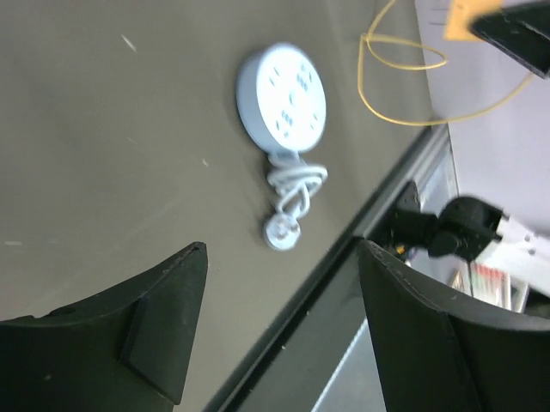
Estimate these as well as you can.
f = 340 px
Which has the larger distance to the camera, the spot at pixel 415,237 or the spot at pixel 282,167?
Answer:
The spot at pixel 415,237
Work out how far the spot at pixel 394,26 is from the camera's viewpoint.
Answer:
About 52.2cm
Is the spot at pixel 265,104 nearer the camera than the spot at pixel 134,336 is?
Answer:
Nope
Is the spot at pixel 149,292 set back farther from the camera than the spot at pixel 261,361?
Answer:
Nope
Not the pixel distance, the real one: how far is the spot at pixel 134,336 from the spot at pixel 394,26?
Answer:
About 58.4cm
